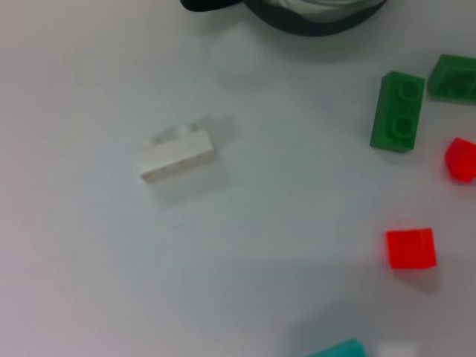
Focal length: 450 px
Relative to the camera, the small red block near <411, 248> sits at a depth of 18.7 cm.
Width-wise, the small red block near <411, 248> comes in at 2.0 cm.
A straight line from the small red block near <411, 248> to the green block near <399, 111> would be 5.9 cm long.
